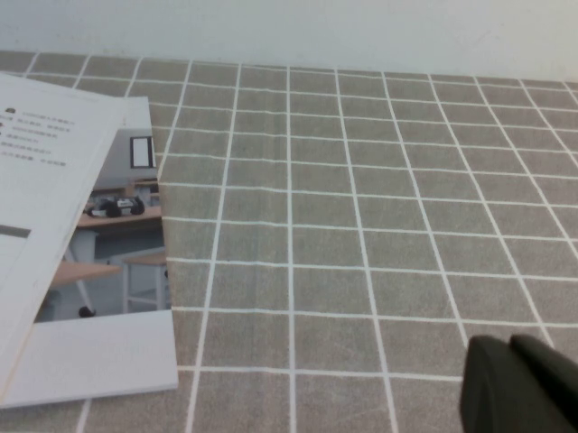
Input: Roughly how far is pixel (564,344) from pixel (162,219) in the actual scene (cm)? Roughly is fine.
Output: 26 cm
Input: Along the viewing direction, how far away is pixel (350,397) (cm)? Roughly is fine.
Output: 28 cm
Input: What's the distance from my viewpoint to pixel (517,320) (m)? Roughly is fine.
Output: 0.32 m
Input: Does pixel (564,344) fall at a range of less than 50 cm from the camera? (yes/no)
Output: yes
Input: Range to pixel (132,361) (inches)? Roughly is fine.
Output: 11 in
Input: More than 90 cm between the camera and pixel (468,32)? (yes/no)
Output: no
